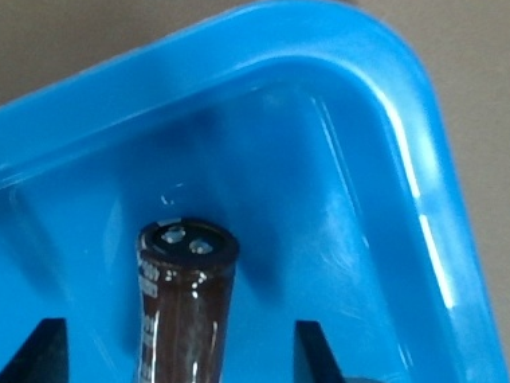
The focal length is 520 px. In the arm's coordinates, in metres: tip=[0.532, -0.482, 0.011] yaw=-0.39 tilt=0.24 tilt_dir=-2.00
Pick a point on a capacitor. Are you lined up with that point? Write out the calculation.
Capacitor: pixel (180, 325)
Where the gripper would land: (179, 359)
Error right in the picture: about 0.002 m
Error up in the picture: about 0.022 m
Picture right, in the arm's axes = (cos(yaw), sin(yaw)) = (cos(-0.39), sin(-0.39)) = (0.925, -0.380)
Picture up, in the arm's axes = (-sin(yaw), cos(yaw)) = (0.380, 0.925)
Move = error right * picture right + error up * picture up = 0.002 * (0.925, -0.380) + 0.022 * (0.380, 0.925) = (0.010, 0.020) m
New position = tip + move = (0.532, -0.482) + (0.010, 0.020) = (0.542, -0.462) m
Length of the move = sqrt(0.010^2 + 0.020^2) = 0.022 m
Lined up (within 0.02 m)? 0.022 >= 0.02, so no
